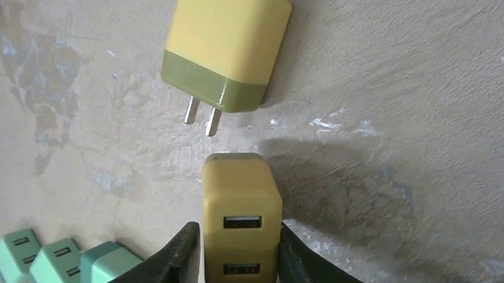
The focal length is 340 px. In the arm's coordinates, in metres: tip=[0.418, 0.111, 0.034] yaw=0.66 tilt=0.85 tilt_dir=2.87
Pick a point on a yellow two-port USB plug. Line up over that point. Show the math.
Yellow two-port USB plug: at (241, 220)
Where the gripper would land: (261, 214)
Offset right in the picture ≈ 0.018 m (measured parallel to the ground, though from here the point appears left of the landing spot)
Offset up in the picture ≈ 0.014 m
Picture right, in the arm's axes = (cos(yaw), sin(yaw)) = (cos(0.66), sin(0.66)) = (0.790, 0.613)
Picture up, in the arm's axes = (-sin(yaw), cos(yaw)) = (-0.613, 0.790)
Move = offset right × picture right + offset up × picture up = 0.018 × (0.790, 0.613) + 0.014 × (-0.613, 0.790) = (0.006, 0.022) m
Target = tip + move = (0.418, 0.111) + (0.006, 0.022) = (0.424, 0.133) m
Distance to move = √(0.006² + 0.022²) = 0.023 m
Lined up to begin with (within 0.02 m)? 0.023 ≥ 0.02, so no
